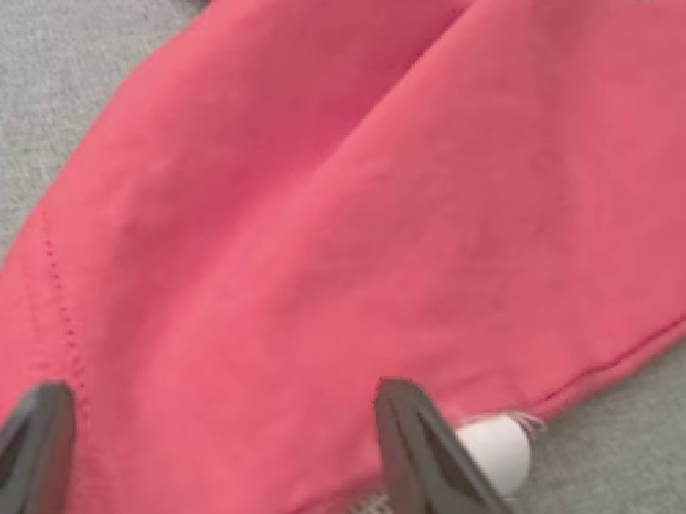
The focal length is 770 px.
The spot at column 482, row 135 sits 0.16 m from the camera.
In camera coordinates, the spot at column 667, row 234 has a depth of 0.17 m.
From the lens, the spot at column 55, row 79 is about 0.19 m away.
